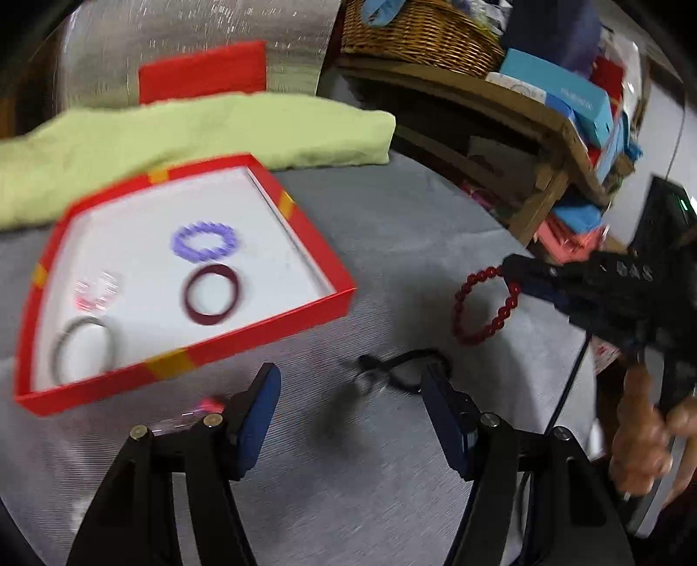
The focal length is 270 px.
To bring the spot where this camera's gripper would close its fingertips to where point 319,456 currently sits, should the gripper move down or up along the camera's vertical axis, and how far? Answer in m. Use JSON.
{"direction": "down", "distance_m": 0.050}

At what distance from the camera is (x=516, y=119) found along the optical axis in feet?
1.068

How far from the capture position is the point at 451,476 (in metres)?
0.129

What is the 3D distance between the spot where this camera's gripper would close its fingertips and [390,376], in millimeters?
51

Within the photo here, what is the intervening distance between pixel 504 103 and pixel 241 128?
44.3 centimetres

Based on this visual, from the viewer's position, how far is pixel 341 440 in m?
0.134

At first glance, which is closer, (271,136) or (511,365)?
(511,365)

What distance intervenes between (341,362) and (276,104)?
0.418 metres

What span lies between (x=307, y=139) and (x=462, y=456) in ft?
1.326

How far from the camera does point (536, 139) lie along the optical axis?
12.60 inches

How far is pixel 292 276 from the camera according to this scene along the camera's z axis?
0.681ft

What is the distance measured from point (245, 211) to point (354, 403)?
0.695ft

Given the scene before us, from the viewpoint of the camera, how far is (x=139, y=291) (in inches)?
6.26

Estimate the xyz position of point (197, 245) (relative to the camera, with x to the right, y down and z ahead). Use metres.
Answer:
(-0.131, -0.046, 0.204)

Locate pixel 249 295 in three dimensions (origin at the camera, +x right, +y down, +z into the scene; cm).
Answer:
(-7.1, -0.2, 18.5)

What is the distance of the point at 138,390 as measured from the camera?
0.119 meters

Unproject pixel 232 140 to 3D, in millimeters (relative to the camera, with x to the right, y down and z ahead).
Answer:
(-160, -221, 300)

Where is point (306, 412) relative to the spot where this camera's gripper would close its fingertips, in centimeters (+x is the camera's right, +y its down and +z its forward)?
(-2.4, 3.0, 1.1)

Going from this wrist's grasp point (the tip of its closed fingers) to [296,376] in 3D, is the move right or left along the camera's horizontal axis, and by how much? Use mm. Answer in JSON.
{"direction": "left", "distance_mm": 31}

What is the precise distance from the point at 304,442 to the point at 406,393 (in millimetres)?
72

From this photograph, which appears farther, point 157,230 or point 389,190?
point 389,190

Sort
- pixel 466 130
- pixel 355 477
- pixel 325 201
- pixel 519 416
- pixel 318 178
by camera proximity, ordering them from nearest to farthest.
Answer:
pixel 355 477
pixel 519 416
pixel 325 201
pixel 318 178
pixel 466 130

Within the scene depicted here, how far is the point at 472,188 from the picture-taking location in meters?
0.721

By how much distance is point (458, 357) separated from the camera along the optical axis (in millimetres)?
193

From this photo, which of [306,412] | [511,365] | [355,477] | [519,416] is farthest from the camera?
[511,365]

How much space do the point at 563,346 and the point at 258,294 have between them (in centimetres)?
33.1

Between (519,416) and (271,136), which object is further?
(271,136)
